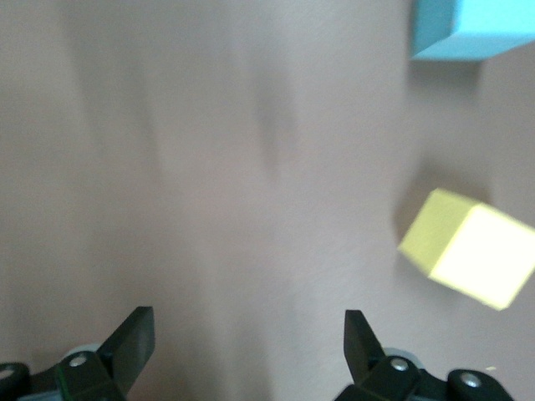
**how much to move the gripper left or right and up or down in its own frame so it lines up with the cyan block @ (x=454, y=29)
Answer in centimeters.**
12.3 centimeters right / 16.6 centimeters up.

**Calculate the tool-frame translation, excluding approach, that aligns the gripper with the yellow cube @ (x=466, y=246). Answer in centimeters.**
14.8 centimeters right / 2.7 centimeters up.

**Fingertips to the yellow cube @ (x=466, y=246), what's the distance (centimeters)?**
16.3 centimeters.

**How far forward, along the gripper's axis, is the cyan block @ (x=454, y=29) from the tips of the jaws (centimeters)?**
4.8 centimeters.

